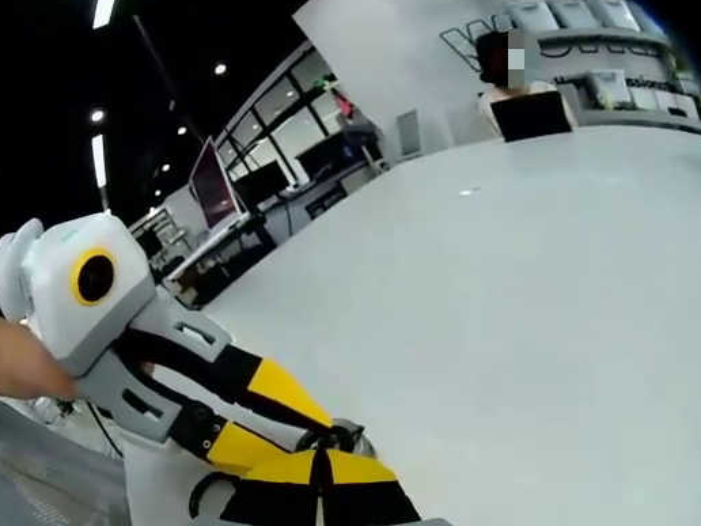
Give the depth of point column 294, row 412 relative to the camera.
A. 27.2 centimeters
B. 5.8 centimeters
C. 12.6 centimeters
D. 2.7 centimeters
C.
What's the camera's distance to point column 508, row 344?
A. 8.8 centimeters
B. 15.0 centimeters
B.
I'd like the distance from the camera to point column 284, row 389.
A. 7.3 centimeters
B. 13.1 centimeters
B.
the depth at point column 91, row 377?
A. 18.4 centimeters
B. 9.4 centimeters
B.
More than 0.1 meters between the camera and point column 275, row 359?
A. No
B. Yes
B.
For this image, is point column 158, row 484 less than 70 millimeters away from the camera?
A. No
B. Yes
A.
